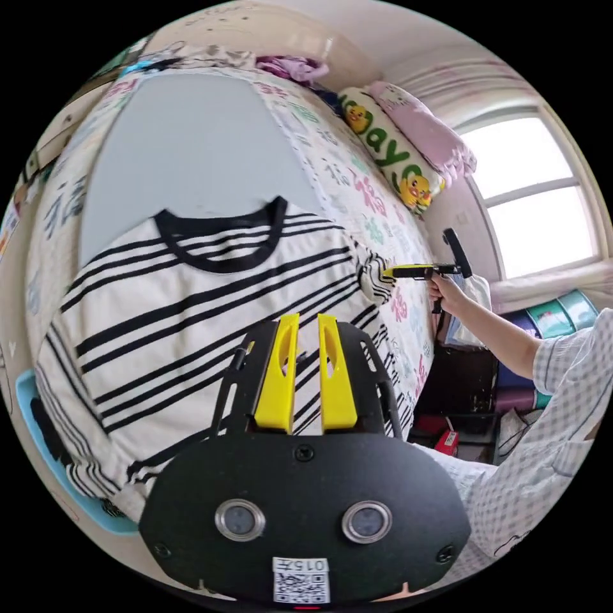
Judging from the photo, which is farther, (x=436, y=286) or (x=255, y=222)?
(x=436, y=286)

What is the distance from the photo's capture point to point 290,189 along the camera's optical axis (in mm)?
333

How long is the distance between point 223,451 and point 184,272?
20.7 centimetres

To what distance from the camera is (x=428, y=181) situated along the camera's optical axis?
27.48 inches

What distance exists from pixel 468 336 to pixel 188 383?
3.627ft

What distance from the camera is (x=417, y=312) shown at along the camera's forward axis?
0.661 metres

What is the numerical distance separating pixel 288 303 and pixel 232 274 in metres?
0.092

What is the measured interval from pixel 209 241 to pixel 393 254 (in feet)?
1.926

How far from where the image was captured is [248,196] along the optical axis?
0.875ft

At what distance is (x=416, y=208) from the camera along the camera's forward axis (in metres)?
1.031

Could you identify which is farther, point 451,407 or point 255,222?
point 451,407

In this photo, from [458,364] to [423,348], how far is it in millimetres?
621

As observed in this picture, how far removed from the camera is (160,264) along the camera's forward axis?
0.164 meters

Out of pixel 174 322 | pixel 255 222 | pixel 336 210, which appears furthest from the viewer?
pixel 336 210

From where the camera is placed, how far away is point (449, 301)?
349 mm

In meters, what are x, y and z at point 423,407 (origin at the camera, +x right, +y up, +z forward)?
(0.906, -0.736, 1.128)

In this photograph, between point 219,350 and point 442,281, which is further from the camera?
point 442,281

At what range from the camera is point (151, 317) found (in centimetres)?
15.2

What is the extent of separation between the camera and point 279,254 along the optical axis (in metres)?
0.275

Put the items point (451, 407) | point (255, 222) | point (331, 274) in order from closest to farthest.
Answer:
point (255, 222) → point (331, 274) → point (451, 407)

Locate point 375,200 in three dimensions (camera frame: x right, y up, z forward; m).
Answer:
(0.266, 0.452, 0.608)

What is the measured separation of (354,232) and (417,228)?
0.996 m

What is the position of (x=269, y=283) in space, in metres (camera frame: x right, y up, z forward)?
(-0.056, 0.043, 0.254)
